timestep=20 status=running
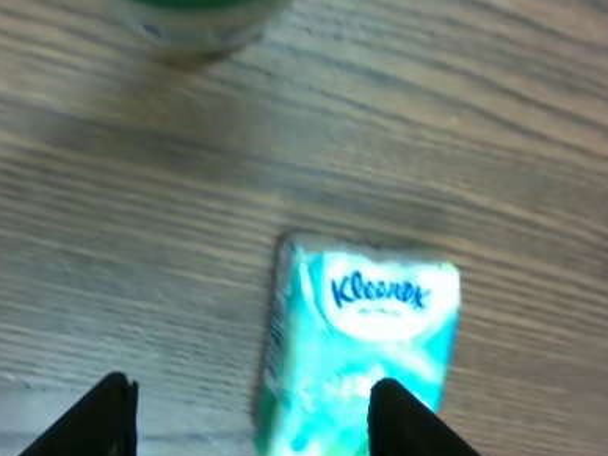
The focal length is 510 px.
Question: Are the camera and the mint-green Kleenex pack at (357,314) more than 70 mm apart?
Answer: yes

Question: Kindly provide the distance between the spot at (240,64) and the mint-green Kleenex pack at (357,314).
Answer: roughly 82 mm

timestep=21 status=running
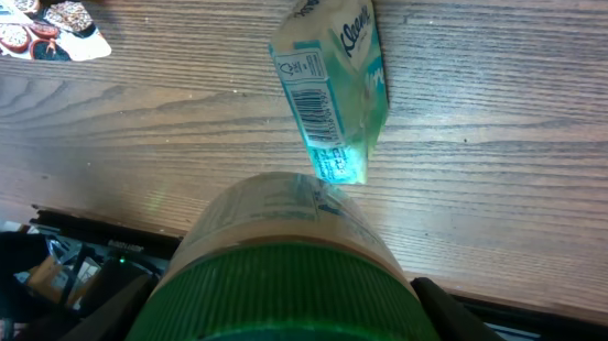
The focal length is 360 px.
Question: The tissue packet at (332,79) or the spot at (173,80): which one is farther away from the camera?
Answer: the spot at (173,80)

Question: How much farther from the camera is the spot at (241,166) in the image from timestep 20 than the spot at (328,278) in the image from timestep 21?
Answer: 92 mm

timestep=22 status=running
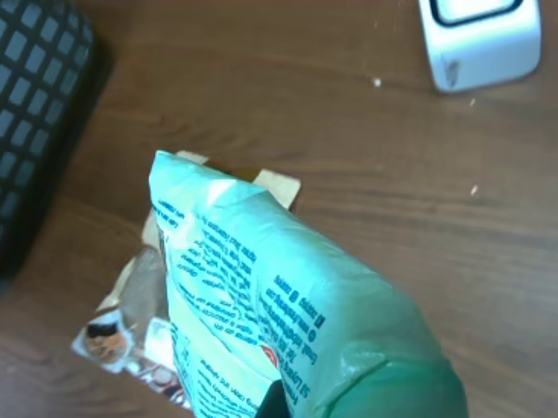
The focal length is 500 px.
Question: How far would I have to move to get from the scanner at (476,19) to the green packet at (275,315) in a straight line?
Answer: roughly 366 mm

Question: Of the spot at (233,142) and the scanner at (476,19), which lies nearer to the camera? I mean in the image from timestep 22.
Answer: the scanner at (476,19)

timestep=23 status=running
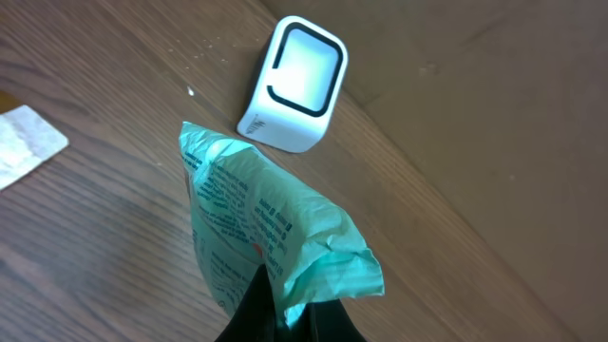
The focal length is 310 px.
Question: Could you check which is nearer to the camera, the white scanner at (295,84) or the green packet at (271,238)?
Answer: the green packet

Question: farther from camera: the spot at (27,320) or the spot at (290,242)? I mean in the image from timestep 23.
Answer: the spot at (27,320)

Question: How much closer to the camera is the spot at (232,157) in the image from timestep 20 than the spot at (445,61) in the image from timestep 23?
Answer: 181 mm

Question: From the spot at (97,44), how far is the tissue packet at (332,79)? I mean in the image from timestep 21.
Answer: roughly 139 mm

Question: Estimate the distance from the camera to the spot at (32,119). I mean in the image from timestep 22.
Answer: roughly 546 mm

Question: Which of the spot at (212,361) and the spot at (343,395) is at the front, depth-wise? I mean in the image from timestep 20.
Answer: the spot at (343,395)

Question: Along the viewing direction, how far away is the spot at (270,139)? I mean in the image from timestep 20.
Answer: roughly 160 mm

